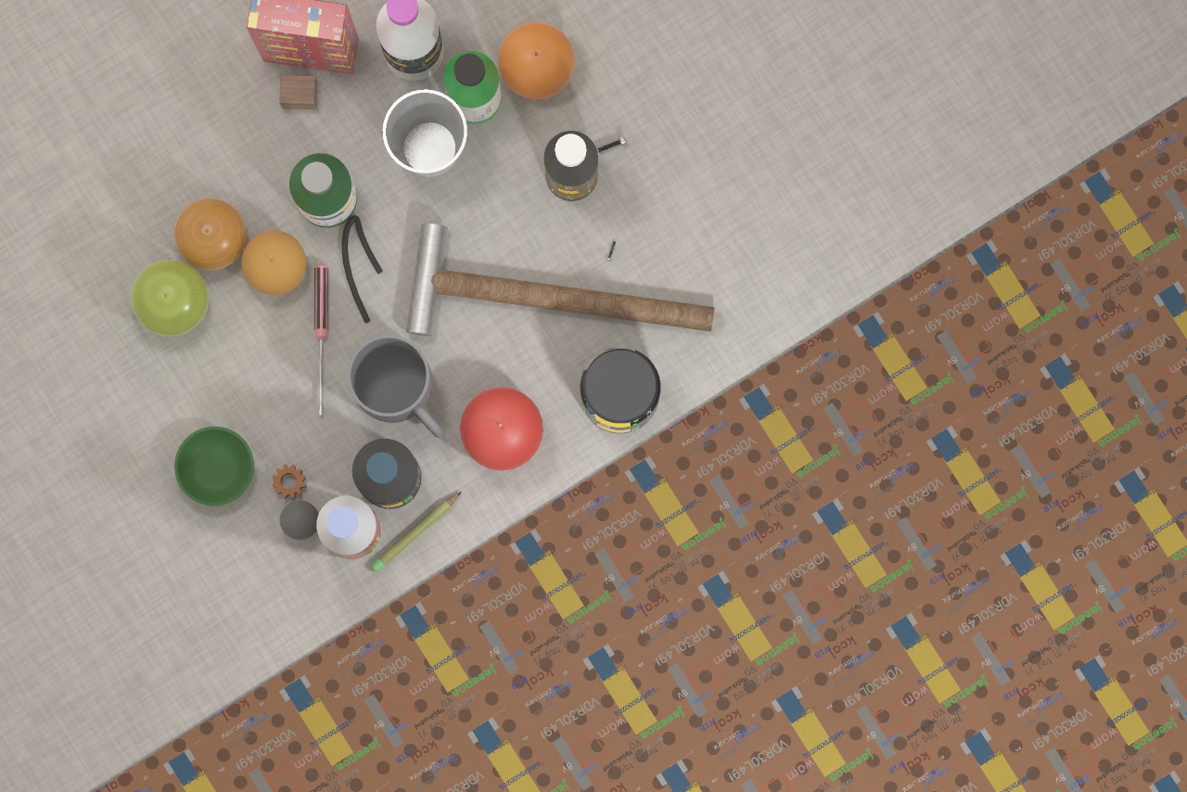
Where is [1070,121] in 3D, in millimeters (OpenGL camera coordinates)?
(480, 277, -3705)

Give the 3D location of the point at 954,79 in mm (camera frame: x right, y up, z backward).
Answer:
(364, 319, -3709)

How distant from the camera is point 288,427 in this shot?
367.7cm

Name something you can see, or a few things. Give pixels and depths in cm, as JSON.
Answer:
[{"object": "block", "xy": [299, 92], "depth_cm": 367.2}]

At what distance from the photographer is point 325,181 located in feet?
11.67

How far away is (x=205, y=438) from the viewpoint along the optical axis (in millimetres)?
3666

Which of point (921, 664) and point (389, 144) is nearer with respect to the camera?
point (389, 144)

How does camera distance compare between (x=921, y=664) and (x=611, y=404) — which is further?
(x=921, y=664)

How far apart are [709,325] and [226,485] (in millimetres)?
507

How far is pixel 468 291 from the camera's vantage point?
3.67 meters

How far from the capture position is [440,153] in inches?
145.58

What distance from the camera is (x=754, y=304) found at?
3688mm

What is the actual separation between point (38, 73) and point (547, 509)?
893 millimetres

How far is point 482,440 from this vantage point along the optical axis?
11.828 ft

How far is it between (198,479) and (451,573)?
664 mm

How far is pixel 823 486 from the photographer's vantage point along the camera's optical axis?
4288 millimetres

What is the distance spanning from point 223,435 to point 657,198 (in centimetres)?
49.5
